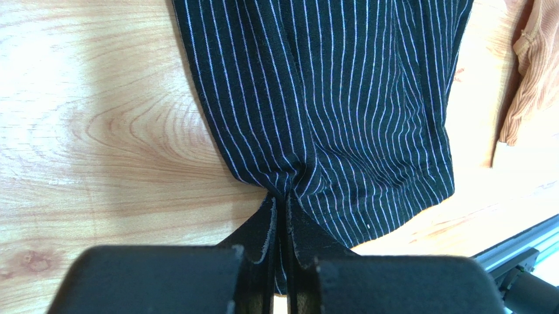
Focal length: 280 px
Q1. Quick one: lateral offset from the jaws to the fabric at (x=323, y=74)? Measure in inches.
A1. Best guess: 0.8 in right.

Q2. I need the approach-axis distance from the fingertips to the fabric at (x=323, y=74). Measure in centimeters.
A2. Roughly 4.5 cm.

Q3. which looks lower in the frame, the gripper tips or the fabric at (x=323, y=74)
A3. The gripper tips are lower in the frame.

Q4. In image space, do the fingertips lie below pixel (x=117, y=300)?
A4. No.

